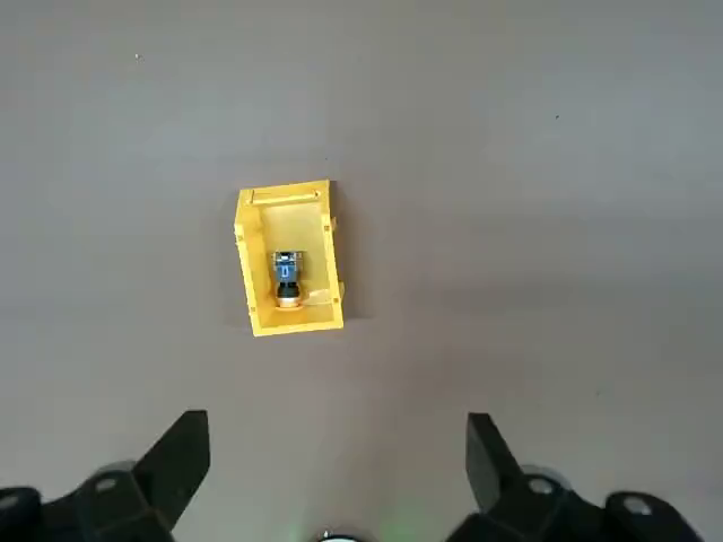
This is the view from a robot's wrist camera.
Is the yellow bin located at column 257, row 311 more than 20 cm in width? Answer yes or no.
no
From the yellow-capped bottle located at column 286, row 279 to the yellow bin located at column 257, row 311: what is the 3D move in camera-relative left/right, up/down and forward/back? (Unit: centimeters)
left by 2.9, down by 3.8, back by 3.5
